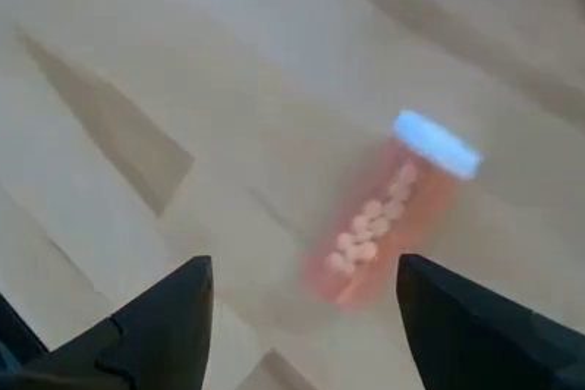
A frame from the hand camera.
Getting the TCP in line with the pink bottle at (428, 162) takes 4.2 cm to the right and 1.1 cm up.
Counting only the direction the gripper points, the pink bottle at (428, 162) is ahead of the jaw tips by 5.2 cm.
